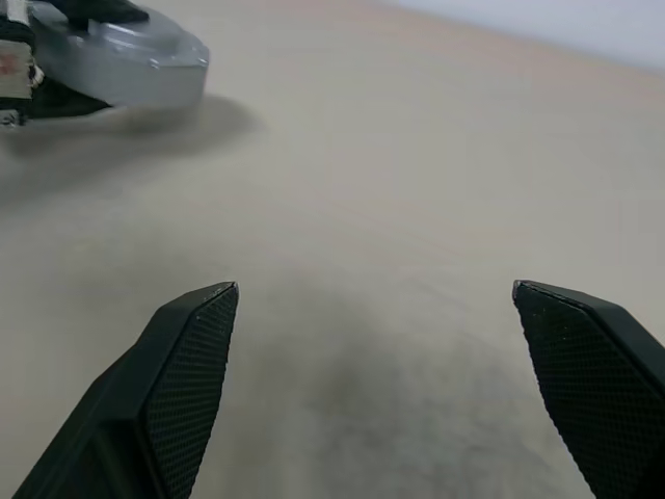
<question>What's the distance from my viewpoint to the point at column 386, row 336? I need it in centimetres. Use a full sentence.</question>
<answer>From the viewpoint of this photo, the point at column 386, row 336 is 14.9 centimetres away.</answer>
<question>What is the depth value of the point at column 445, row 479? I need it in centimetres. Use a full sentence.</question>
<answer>From the viewpoint of this photo, the point at column 445, row 479 is 11.8 centimetres away.</answer>
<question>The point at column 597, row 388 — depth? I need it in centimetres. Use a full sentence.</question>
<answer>From the lens, the point at column 597, row 388 is about 7.1 centimetres away.</answer>
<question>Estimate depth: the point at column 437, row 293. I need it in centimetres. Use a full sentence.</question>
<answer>The estimated depth of the point at column 437, row 293 from the camera is 16.2 centimetres.</answer>
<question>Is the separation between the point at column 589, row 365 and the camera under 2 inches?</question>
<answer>No</answer>
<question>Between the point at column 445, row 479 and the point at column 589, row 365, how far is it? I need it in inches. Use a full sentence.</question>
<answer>From the point at column 589, row 365 to the point at column 445, row 479 it is 2.5 inches.</answer>
